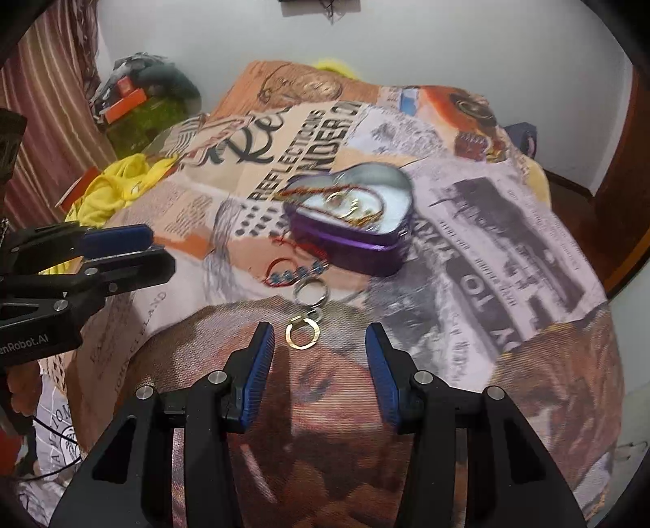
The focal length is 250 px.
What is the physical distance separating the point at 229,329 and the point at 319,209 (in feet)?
0.330

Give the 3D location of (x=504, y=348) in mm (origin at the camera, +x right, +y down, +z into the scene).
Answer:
(108, 46, 109)

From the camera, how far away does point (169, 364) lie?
121 millimetres

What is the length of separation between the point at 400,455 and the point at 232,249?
182mm

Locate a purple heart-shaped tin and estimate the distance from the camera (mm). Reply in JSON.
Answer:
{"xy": [349, 240], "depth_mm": 148}

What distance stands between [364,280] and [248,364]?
0.096 m

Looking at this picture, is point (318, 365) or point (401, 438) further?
point (318, 365)

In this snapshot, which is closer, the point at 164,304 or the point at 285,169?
the point at 164,304

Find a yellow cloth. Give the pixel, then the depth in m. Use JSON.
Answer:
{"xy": [118, 183], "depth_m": 0.451}

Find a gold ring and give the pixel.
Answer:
(303, 333)

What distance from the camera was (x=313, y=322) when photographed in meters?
0.149

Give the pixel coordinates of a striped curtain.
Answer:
(45,102)

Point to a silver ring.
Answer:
(311, 291)

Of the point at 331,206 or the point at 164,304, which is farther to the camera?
the point at 331,206

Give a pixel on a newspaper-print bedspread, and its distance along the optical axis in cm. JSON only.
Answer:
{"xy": [508, 252], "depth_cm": 15.5}

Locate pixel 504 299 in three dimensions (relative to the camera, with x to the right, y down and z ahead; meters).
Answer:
(0.121, 0.020, 0.128)

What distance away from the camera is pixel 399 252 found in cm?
14.9

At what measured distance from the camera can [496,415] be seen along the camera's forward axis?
0.051 m

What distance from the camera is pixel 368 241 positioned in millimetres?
142

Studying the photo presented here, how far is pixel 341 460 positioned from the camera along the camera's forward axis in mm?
92

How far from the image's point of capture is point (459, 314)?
131mm

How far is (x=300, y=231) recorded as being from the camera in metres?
0.171

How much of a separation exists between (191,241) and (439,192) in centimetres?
22.6
